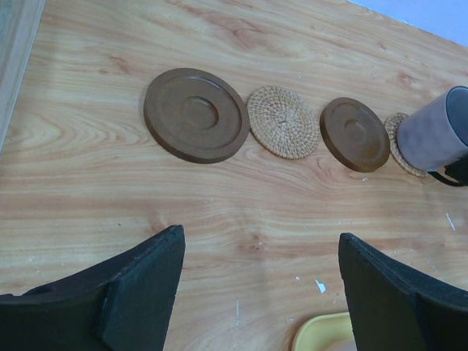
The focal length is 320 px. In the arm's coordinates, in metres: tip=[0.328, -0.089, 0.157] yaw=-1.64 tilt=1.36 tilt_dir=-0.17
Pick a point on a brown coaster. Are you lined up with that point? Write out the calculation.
Brown coaster: at (196, 117)
Going straight down, the gripper lands at: (192, 288)
Error right in the image: about -0.019 m
Error up in the image: about 0.169 m
Image right, in the arm's axes = (cos(yaw), sin(yaw)) = (cos(-1.64), sin(-1.64)) = (-0.069, -0.998)
Image up, in the arm's axes = (-sin(yaw), cos(yaw)) = (0.998, -0.069)
Move = error right * image right + error up * image up = -0.019 * (-0.069, -0.998) + 0.169 * (0.998, -0.069) = (0.170, 0.007) m
New position = tip + move = (0.328, -0.089) + (0.170, 0.007) = (0.498, -0.082) m
Length of the move = sqrt(0.170^2 + 0.007^2) = 0.170 m
Lined up (within 0.02 m)? 0.170 >= 0.02, so no
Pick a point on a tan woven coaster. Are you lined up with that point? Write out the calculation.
Tan woven coaster: at (283, 123)
Going straight down, the gripper lands at: (192, 288)
Error right in the image: about 0.083 m
Error up in the image: about 0.197 m
Image right, in the arm's axes = (cos(yaw), sin(yaw)) = (cos(-1.64), sin(-1.64)) = (-0.069, -0.998)
Image up, in the arm's axes = (-sin(yaw), cos(yaw)) = (0.998, -0.069)
Move = error right * image right + error up * image up = 0.083 * (-0.069, -0.998) + 0.197 * (0.998, -0.069) = (0.191, -0.096) m
New position = tip + move = (0.328, -0.089) + (0.191, -0.096) = (0.519, -0.185) m
Length of the move = sqrt(0.191^2 + (-0.096)^2) = 0.214 m
Lined up (within 0.02 m)? 0.214 >= 0.02, so no
